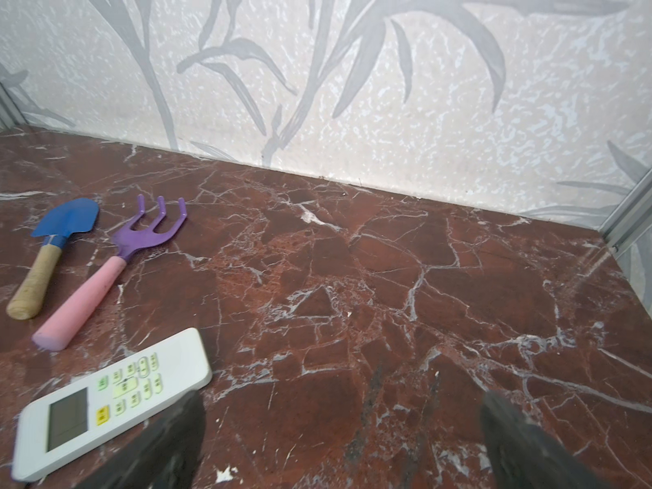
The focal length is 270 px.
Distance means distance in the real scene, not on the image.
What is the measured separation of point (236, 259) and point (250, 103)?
0.914 feet

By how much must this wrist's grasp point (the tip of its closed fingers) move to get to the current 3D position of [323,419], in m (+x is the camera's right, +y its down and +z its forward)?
(-0.005, 0.089, 0.141)

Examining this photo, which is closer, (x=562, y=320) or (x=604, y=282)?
(x=562, y=320)

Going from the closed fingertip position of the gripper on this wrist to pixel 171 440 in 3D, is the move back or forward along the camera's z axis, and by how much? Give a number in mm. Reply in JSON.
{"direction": "back", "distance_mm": 17}

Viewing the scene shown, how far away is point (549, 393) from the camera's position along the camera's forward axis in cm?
24.9

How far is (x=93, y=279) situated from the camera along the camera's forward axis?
30.8cm

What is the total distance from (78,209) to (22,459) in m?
0.31

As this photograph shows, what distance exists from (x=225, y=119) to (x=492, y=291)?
50.9 centimetres

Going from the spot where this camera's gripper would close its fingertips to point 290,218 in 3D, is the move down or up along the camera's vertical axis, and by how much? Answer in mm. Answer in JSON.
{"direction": "up", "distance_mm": 88}

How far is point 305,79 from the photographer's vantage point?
0.44 m

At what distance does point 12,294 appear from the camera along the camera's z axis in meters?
0.32

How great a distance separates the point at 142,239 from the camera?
0.37 metres

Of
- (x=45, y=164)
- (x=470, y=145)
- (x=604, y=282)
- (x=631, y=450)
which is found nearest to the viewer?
(x=631, y=450)

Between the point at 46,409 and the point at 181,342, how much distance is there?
10.0cm

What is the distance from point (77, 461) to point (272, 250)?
24.2 cm

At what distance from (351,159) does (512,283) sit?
0.31 m

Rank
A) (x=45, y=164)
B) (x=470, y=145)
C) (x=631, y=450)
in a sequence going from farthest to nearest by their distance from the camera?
(x=45, y=164), (x=470, y=145), (x=631, y=450)

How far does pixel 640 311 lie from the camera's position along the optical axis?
1.014 ft

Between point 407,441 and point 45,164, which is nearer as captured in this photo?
point 407,441

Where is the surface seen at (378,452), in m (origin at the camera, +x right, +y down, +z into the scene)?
(0.043, 0.156, 0.219)

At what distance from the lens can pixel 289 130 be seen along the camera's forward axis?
0.50 meters

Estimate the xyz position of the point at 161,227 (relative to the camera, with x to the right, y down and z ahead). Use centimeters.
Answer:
(-22.9, -2.3, 39.8)

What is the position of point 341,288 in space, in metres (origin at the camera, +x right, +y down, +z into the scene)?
(0.018, 0.050, 0.329)

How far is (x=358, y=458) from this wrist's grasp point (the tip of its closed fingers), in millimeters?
164

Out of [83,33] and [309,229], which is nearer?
[309,229]

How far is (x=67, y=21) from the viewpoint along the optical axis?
48.6 cm

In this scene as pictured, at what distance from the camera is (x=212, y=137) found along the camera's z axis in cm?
55.0
